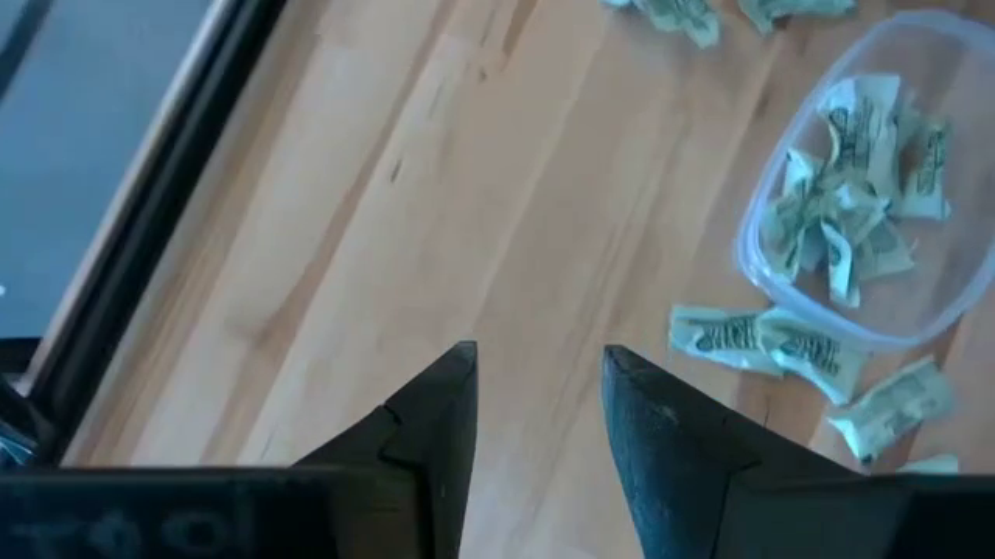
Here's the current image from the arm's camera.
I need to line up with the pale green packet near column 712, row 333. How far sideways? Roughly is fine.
Right by 10 cm.
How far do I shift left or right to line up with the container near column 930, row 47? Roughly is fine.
Right by 22 cm.
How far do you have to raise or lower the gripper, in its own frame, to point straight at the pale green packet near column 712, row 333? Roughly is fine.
Down by 5 cm.
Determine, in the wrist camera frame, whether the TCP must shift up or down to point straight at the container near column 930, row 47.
Up.
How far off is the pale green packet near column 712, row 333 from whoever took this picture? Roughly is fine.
25 cm.
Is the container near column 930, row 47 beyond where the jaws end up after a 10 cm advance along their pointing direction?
Yes.
